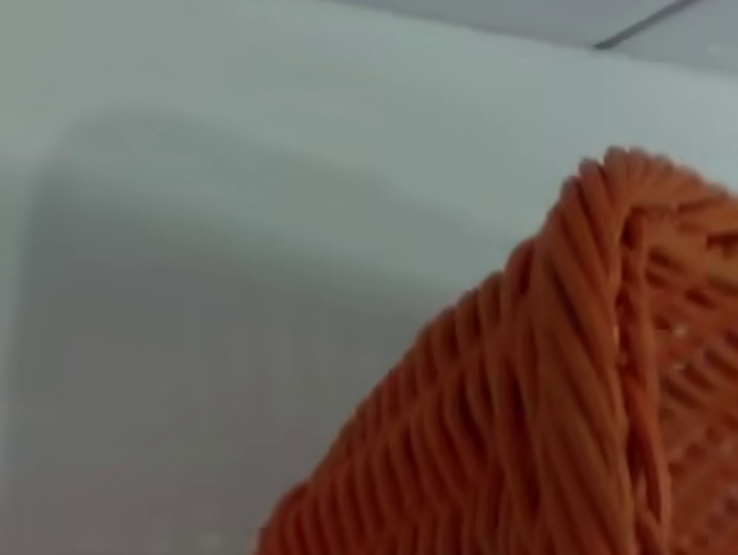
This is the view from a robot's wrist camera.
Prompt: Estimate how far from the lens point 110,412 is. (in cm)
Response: The depth is 30.9cm.

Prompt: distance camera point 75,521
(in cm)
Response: Roughly 29.7cm from the viewpoint.

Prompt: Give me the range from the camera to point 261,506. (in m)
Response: Roughly 0.325m.

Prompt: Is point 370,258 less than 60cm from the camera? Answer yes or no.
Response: Yes

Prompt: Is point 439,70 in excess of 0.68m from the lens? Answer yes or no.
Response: No

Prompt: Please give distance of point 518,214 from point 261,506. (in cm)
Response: It comes to 11.9cm.

